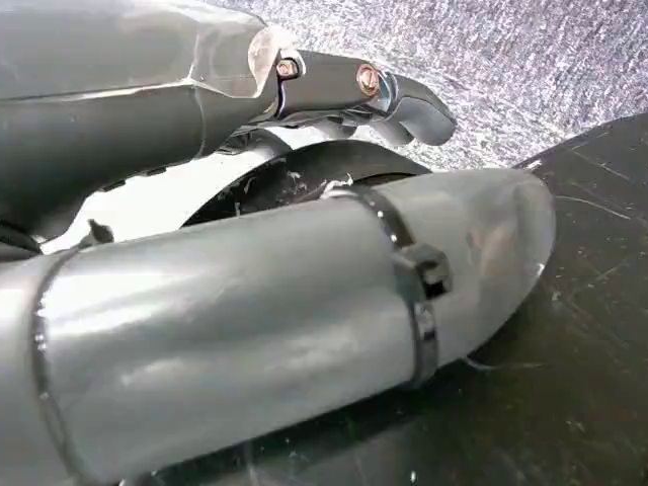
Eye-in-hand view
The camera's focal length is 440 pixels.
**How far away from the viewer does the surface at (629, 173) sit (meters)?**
0.100

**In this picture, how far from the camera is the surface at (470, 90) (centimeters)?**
76.2

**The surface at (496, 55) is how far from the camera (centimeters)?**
72.1

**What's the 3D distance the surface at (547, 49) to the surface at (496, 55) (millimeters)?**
84

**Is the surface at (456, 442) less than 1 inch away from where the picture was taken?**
No.

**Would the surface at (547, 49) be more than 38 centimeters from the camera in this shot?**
Yes.

